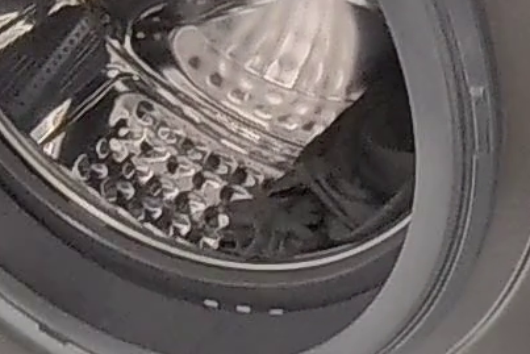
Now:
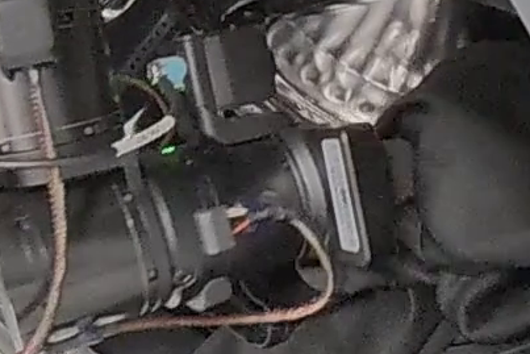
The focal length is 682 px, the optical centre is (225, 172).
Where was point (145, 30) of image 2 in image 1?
[61, 39]
